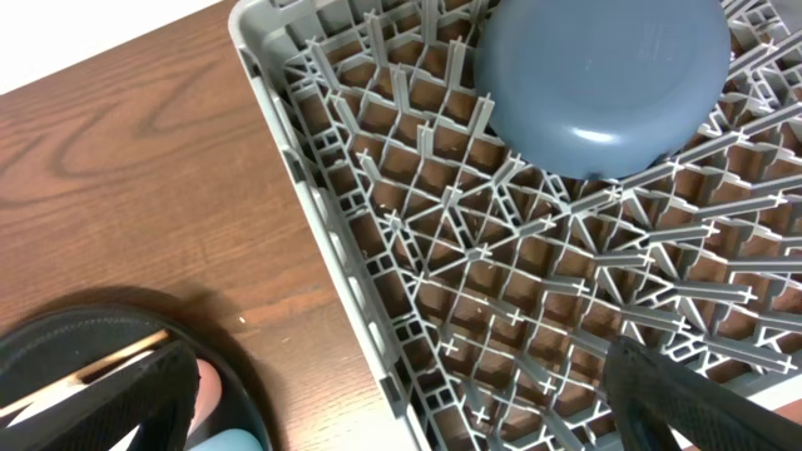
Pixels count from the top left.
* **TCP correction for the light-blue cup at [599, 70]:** 14.9 cm right / 5.0 cm up
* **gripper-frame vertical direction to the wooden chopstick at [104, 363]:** down
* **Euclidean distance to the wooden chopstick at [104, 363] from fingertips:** 42.9 cm
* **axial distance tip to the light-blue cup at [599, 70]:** 25.0 cm
